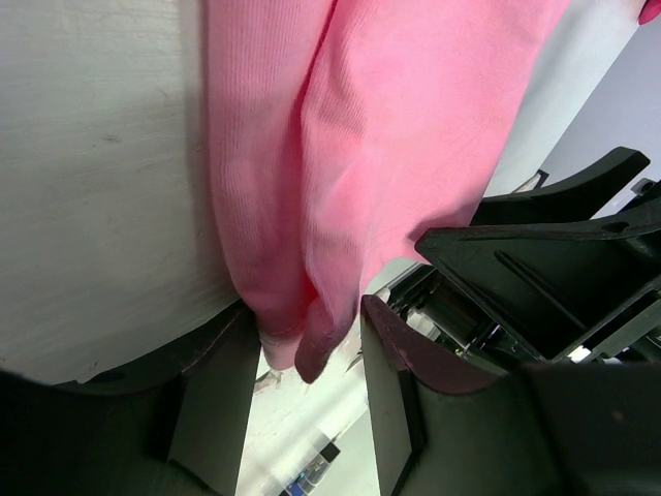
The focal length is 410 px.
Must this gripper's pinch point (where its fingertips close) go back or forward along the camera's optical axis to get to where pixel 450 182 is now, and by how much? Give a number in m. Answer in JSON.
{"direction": "forward", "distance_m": 0.032}

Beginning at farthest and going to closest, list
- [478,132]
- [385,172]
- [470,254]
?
[470,254]
[478,132]
[385,172]

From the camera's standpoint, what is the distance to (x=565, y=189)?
0.720ft

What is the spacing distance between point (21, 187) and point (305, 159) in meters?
0.059

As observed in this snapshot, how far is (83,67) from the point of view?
60 mm

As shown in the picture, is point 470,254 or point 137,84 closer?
point 137,84

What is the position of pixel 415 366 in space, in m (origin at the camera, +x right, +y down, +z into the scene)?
(0.018, 0.022, 0.080)

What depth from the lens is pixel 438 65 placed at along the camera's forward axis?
0.399 ft

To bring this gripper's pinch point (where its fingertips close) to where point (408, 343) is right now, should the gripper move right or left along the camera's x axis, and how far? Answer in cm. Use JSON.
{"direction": "right", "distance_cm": 2.5}

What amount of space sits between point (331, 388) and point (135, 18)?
364mm

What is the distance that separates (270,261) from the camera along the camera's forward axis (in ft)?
0.391

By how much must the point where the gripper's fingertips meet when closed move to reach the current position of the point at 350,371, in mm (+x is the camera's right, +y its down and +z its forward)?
(30, 102, 261)

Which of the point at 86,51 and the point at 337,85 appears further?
the point at 337,85

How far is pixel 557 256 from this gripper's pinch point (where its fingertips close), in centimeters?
10.9

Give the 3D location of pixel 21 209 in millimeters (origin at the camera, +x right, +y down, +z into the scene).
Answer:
(-51, -8, 66)

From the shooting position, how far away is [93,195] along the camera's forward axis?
0.074 meters

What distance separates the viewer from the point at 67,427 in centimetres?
4.4

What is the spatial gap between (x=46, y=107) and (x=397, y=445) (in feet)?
0.288

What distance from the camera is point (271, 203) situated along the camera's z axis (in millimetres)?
106

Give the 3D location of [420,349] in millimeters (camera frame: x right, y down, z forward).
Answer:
(21, 21, 91)

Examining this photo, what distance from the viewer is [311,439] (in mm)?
523

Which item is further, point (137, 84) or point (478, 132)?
point (478, 132)

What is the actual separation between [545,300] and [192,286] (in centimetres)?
15.4

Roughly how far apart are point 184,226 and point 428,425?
0.230ft

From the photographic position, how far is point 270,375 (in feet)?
0.734

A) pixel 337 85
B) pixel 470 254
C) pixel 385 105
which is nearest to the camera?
pixel 337 85

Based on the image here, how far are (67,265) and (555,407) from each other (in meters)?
0.085
